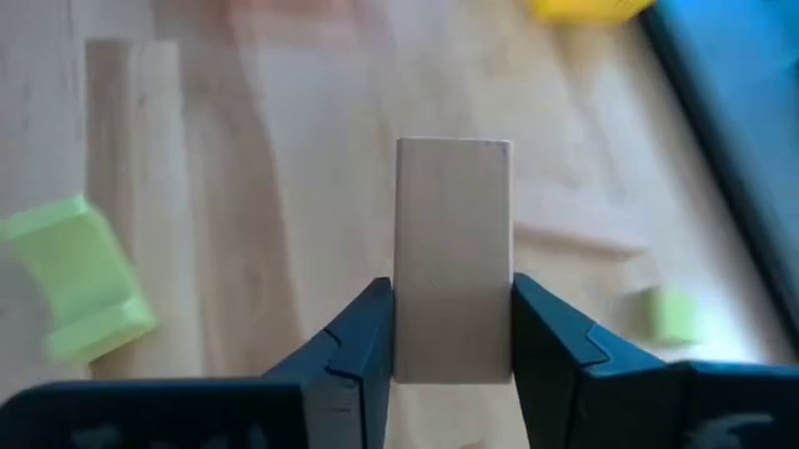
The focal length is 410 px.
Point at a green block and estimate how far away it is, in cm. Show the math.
Location: (59, 235)
Edges: (42, 207), (108, 351)
Size in pixels = sqrt((108 - 42)^2 + (351 - 207)^2) = 158 px
Real size ≈ 6.3 cm
Depth = focal length * real size / size in pixels = 410 * 6.3 / 158 = 16.3 cm
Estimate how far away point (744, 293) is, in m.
0.290
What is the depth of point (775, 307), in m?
0.294
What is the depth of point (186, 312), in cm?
18.6
